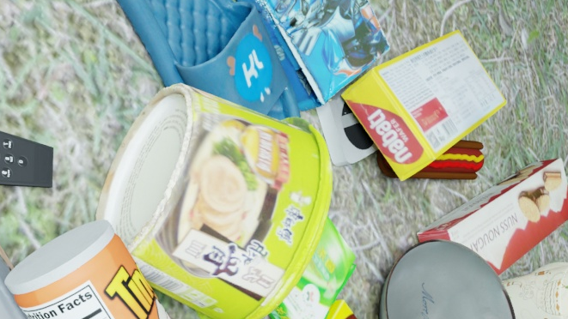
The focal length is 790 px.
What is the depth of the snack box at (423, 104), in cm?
72.8
